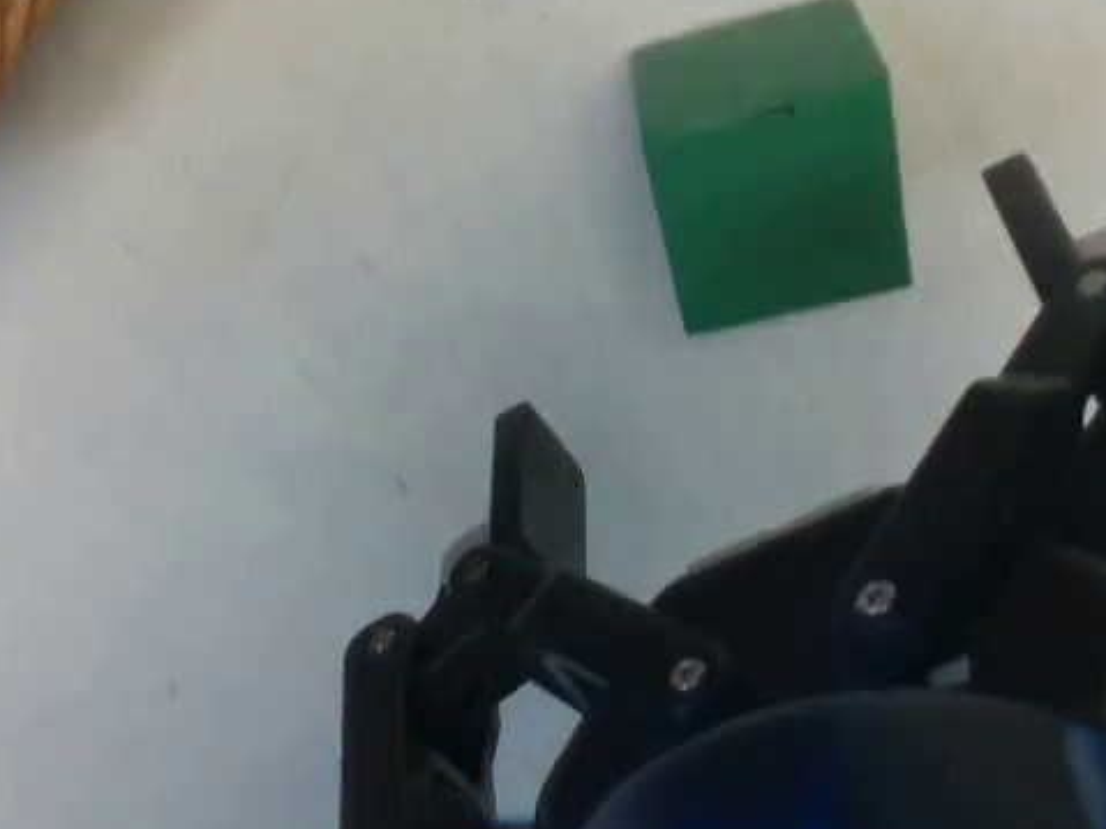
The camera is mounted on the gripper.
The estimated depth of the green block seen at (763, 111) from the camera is 28 cm.
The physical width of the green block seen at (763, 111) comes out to 5 cm.
